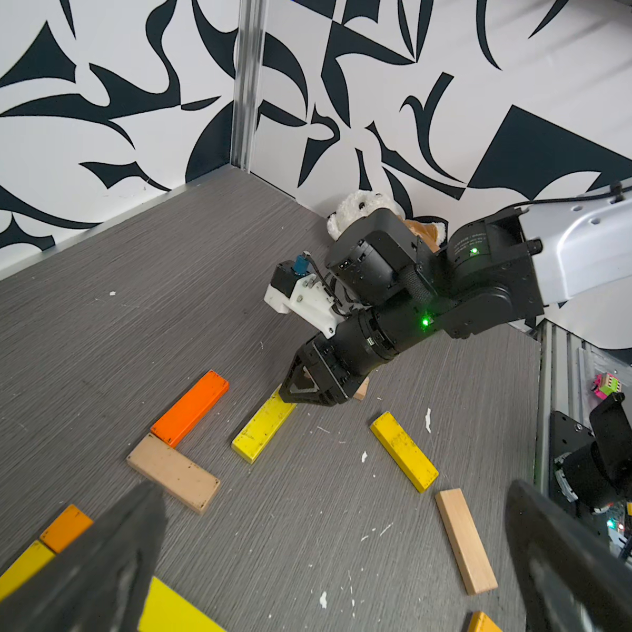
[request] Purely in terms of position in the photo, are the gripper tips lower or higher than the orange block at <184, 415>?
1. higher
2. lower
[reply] 2
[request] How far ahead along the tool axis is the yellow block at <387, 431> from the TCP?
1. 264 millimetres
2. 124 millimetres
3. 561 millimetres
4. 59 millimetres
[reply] 1
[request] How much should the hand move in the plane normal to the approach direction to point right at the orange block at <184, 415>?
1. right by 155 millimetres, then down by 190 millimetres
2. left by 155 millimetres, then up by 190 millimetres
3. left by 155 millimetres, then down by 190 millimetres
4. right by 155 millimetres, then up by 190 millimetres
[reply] 3
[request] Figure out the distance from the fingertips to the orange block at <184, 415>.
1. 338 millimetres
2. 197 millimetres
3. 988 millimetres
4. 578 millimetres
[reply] 1
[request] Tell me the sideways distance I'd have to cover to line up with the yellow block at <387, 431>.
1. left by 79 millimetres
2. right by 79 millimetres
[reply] 2
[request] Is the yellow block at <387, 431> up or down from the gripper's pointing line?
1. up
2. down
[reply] 2
